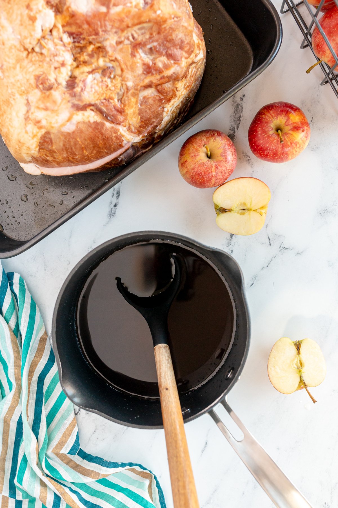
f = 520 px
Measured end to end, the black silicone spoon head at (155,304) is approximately 0.106 m.
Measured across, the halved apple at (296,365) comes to 0.070 m.
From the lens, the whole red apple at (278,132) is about 0.602 m away.
